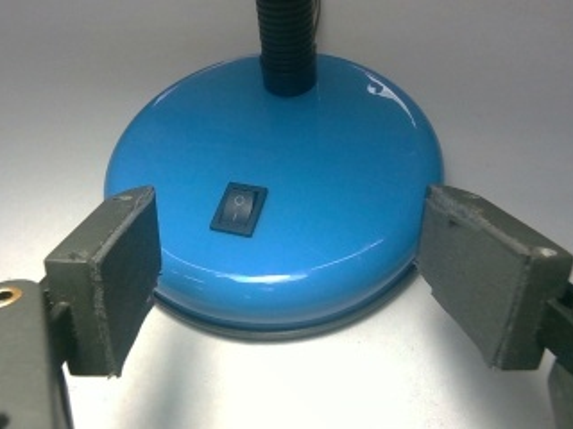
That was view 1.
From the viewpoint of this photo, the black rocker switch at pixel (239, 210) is thirteen centimetres away.
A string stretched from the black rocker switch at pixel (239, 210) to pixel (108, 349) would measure seven centimetres.
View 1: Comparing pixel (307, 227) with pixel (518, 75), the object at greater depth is pixel (518, 75).
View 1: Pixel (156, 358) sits thirteen centimetres from the camera.
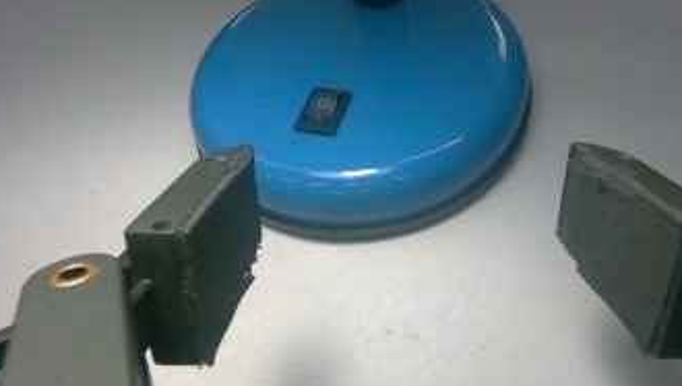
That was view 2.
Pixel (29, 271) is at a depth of seventeen centimetres.
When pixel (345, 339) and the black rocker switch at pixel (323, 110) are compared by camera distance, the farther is the black rocker switch at pixel (323, 110).
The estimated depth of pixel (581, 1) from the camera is twenty-one centimetres.
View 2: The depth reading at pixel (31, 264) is seventeen centimetres.
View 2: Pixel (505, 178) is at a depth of sixteen centimetres.
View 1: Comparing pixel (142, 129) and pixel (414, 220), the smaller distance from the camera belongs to pixel (414, 220).
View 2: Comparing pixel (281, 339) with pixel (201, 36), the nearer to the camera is pixel (281, 339).
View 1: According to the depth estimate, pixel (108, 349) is seven centimetres from the camera.
